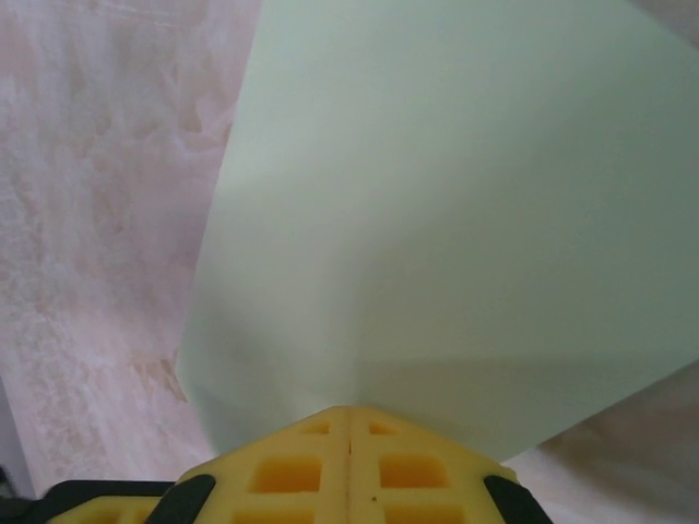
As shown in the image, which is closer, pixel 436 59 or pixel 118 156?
pixel 436 59

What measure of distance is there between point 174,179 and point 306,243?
0.07 metres

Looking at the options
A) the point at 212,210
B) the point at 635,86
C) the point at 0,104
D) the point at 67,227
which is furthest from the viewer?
the point at 0,104

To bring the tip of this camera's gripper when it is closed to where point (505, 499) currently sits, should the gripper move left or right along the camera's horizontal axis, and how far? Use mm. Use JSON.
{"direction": "right", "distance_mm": 20}

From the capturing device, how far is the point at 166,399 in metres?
0.21

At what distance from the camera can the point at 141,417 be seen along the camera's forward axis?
235mm

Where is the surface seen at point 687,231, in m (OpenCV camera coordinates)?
(0.052, -0.005, 0.065)

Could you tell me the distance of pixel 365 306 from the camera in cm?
11.0

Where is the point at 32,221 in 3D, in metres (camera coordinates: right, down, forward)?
(-0.215, -0.031, 0.288)

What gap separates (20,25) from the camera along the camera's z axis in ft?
0.73

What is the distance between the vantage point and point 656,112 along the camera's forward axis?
6.4 centimetres

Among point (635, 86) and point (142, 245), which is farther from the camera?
point (142, 245)

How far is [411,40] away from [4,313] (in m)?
0.49

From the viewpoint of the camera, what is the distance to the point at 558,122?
7.3 cm

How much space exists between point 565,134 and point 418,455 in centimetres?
5.9

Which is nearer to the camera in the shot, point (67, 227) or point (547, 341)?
point (547, 341)

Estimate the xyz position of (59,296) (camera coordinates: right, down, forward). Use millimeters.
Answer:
(-195, 20, 286)

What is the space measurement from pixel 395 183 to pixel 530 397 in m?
0.05

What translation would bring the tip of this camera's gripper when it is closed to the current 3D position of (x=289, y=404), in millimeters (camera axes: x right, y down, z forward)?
(-20, 10, 48)

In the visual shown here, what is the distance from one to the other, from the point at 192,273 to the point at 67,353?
0.687 feet

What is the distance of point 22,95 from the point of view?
0.24 m

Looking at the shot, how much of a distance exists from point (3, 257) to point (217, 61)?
0.36 m

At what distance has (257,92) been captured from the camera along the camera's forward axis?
119 millimetres

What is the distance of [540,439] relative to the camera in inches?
3.43

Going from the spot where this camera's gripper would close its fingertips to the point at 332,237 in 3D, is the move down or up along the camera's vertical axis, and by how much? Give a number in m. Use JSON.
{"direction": "up", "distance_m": 0.043}

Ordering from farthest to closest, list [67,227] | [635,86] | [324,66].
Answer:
[67,227]
[324,66]
[635,86]

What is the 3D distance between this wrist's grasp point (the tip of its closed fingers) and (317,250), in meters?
0.05
